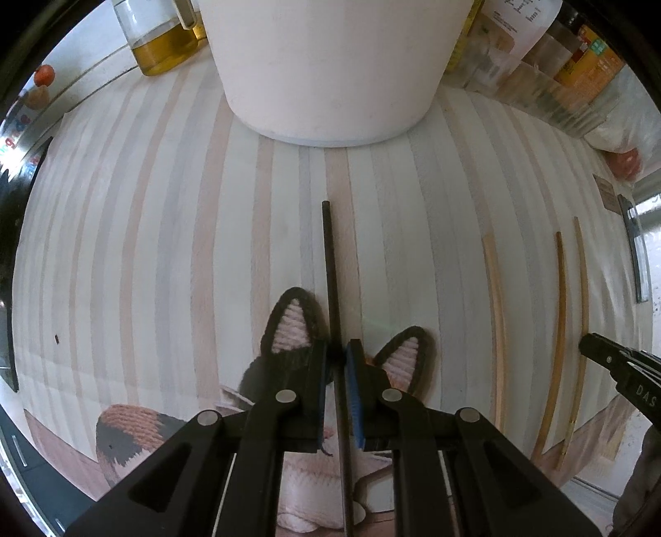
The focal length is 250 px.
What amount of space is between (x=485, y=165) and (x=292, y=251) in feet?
0.515

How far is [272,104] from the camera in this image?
0.375ft

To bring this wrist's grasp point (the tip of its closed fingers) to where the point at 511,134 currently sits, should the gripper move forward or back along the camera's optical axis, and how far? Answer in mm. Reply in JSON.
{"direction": "forward", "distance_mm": 30}

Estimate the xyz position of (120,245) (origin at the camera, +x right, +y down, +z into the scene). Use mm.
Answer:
(-154, -25, 133)

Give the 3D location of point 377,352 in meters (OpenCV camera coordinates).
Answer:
(0.024, 0.039, 0.129)

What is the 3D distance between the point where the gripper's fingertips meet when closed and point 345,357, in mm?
12

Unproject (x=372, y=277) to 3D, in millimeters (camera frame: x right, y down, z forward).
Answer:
(22, -1, 137)

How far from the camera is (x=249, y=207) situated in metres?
0.141

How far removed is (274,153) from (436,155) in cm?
11.2

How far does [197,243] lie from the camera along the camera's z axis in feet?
0.447

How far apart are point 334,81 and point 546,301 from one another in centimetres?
19.7

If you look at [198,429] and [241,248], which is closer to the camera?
[198,429]

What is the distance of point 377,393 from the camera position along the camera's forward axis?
0.269 feet

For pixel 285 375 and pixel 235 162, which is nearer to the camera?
pixel 285 375

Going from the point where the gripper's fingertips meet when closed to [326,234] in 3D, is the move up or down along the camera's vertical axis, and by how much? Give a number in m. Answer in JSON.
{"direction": "up", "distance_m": 0.060}

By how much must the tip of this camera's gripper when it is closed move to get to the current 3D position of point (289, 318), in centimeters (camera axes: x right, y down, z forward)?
(-2.3, -1.4, 0.1)

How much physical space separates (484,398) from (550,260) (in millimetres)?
117

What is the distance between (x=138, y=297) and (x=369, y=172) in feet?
0.562

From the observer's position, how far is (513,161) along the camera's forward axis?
6.14 inches

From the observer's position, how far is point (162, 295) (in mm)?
130

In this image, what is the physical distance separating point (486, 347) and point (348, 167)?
14.0 centimetres

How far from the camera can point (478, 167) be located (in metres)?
0.152

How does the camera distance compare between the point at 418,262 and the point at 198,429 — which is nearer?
the point at 198,429

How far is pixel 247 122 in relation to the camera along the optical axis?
142 mm

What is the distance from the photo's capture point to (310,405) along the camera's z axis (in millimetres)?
76
